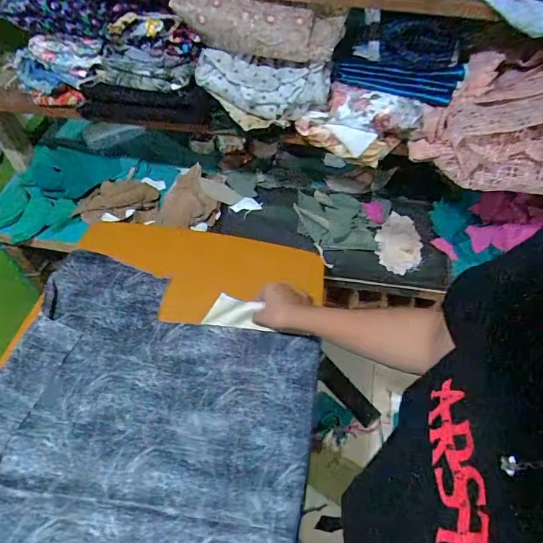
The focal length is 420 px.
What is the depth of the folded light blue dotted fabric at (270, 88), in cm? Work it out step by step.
Edges: (194, 79), (327, 98)
Real size ~ 21.9 cm
Size in pixels = sqrt((327 - 194)**2 + (98 - 79)**2) = 134 px
Distance = focal length * real size / size in pixels = 420 * 21.9 / 134 = 68.6 cm
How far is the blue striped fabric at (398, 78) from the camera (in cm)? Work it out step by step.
Edges: (332, 77), (457, 86)
Real size ~ 19.9 cm
Size in pixels = sqrt((457 - 332)**2 + (86 - 77)**2) = 125 px
Distance = focal length * real size / size in pixels = 420 * 19.9 / 125 = 66.9 cm
